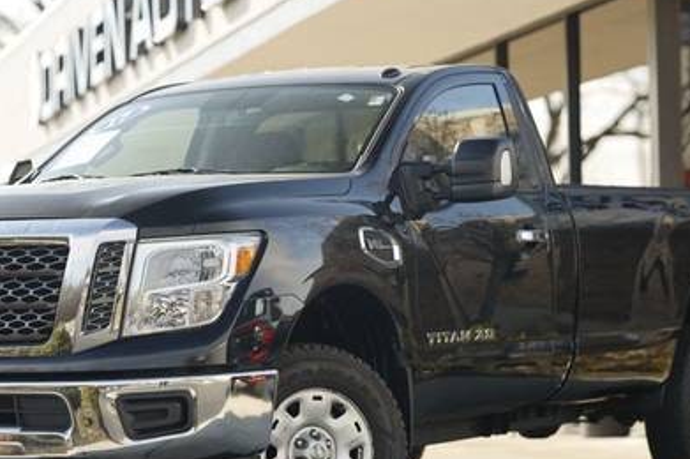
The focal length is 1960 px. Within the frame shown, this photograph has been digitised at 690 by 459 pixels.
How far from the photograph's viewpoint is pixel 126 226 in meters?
7.25

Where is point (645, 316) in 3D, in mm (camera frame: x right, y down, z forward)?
(1494, 435, 9795)

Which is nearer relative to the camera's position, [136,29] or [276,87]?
[276,87]

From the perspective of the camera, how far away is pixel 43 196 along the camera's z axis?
7.56 m

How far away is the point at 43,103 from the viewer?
32696 millimetres

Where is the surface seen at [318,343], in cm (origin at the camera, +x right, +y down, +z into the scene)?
(-11, 47, 805)

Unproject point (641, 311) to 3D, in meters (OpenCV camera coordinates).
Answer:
(1.47, 0.41, 9.76)

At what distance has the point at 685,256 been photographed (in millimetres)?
10175

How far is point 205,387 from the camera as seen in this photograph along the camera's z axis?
7.17 meters

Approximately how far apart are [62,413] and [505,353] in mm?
2346

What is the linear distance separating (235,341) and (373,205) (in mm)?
1045

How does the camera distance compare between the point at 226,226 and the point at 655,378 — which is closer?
the point at 226,226

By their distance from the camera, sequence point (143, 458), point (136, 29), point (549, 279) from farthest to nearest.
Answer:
point (136, 29), point (549, 279), point (143, 458)

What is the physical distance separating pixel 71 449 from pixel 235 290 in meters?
0.84

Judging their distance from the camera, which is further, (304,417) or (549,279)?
(549,279)

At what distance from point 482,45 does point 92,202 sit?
11741mm

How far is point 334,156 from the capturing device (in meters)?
8.33

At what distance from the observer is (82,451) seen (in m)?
7.13

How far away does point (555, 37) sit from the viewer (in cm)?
1720

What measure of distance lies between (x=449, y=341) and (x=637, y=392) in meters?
2.01

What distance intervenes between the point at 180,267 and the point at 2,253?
70 cm

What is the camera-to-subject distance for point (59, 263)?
7304 millimetres

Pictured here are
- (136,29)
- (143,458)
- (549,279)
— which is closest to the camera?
(143,458)
